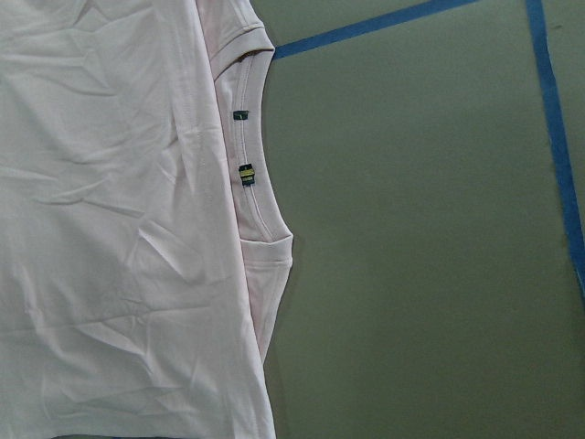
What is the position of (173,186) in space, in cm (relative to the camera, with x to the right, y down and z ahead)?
(-10.6, -2.8, 37.1)

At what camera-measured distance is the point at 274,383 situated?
0.342 m

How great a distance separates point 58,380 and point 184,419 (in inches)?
5.45

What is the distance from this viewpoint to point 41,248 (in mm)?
417

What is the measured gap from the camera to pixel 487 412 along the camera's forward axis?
0.293 metres

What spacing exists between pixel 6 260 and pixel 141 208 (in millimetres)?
170

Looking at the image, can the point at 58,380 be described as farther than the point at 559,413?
Yes

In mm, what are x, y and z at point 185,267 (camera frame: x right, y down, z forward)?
(-94, 43, 368)

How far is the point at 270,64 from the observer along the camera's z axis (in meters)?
0.346

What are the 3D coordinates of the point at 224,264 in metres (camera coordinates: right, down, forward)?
(-0.058, 0.039, 0.354)

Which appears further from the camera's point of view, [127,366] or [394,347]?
[127,366]

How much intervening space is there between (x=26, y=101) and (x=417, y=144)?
38.2 centimetres

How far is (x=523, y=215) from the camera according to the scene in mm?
288

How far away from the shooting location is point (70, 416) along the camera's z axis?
1.319 ft

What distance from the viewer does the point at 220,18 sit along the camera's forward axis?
355 mm

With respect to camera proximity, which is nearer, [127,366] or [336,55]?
[336,55]

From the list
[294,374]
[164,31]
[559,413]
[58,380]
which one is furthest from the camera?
[58,380]

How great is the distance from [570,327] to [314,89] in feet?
0.812

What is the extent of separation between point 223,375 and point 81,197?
0.214 meters

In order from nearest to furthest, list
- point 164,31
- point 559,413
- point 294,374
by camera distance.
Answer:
point 559,413 < point 294,374 < point 164,31

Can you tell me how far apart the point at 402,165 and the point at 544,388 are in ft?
0.587

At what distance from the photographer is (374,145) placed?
320 mm

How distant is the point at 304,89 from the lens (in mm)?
337
